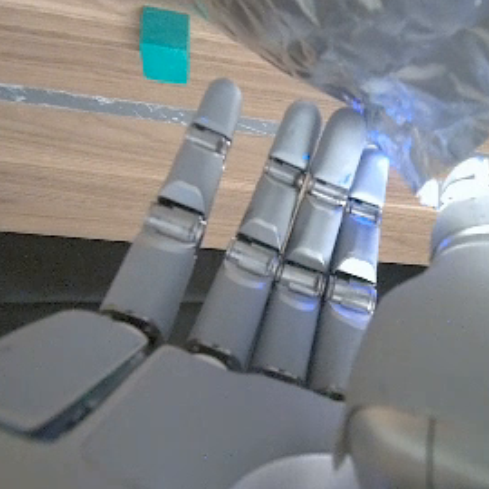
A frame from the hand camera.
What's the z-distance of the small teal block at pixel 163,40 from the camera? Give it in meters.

About 0.228 m

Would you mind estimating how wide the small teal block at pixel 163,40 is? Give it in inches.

About 1.0 in

